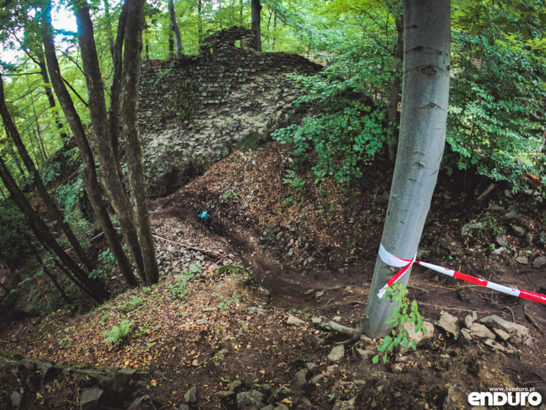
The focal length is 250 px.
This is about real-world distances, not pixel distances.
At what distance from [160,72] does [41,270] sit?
907 centimetres

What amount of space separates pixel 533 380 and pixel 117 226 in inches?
415

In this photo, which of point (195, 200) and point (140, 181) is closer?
point (140, 181)

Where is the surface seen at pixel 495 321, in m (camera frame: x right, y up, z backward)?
(2.46, -1.29, -2.82)

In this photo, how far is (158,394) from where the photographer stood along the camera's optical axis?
2436 mm

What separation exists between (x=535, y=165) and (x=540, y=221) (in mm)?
1025

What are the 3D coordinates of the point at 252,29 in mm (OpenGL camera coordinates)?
(-875, 7388, -10711)

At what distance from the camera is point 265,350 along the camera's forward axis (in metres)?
3.25

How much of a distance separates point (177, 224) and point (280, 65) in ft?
24.7

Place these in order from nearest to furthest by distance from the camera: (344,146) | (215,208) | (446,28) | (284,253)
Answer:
1. (446,28)
2. (344,146)
3. (284,253)
4. (215,208)

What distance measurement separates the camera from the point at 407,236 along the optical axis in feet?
6.99

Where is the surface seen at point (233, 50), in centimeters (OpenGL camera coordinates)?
(-166, 641, -1062)

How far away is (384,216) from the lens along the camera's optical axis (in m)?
6.05

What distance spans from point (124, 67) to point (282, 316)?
478 cm

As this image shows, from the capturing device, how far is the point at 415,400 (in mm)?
1917

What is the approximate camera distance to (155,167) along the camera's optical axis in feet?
36.3

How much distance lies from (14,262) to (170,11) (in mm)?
11902

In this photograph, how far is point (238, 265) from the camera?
7.04 m

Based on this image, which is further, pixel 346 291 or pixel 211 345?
pixel 346 291

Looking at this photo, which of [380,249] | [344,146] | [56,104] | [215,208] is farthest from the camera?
[56,104]

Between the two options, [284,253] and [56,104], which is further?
[56,104]

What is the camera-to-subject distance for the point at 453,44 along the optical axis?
14.7 feet

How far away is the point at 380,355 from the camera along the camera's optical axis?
247 cm
